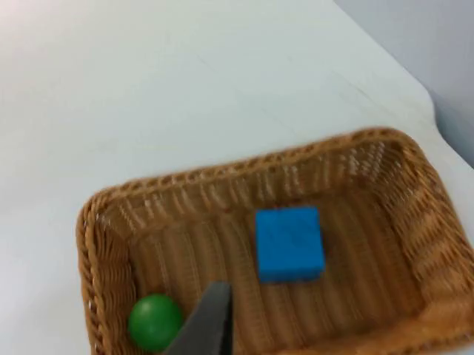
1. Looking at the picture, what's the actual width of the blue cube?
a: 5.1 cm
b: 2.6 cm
a
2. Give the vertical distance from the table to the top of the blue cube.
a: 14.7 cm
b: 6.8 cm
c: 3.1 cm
b
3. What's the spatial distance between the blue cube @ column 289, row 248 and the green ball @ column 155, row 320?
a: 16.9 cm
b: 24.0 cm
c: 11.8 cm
c
